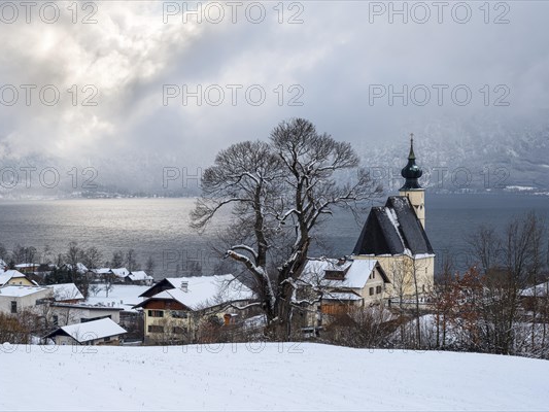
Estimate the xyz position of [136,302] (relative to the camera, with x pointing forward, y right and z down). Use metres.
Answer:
(66.98, -15.54, 10.85)

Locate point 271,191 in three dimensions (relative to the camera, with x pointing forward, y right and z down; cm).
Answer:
(1939, -10, -49)

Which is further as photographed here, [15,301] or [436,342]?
[15,301]

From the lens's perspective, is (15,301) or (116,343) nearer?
(116,343)

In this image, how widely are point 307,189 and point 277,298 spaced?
3.89 meters

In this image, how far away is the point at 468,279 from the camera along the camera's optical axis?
86.1 feet

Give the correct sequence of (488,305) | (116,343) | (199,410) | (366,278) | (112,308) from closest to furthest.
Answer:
(199,410), (488,305), (116,343), (366,278), (112,308)

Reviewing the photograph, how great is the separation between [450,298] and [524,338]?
3330 mm

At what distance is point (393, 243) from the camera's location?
159 ft

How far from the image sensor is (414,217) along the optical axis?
52.1 meters

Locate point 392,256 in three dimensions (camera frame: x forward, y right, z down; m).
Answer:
(47.71, 9.43, 4.06)

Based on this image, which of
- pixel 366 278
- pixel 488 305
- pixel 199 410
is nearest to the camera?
pixel 199 410

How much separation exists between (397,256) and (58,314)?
30.0 m

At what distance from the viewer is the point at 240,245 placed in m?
18.9

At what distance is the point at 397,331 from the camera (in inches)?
1043

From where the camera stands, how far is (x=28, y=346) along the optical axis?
57.2 ft

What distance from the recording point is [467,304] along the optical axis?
25292 mm

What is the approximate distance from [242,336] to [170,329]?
1796 cm

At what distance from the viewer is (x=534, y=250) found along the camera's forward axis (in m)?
24.7

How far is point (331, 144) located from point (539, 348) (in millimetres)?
11900

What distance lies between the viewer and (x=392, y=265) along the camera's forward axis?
156 feet

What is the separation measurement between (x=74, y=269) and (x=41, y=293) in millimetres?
24587

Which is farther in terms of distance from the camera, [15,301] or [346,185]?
[15,301]
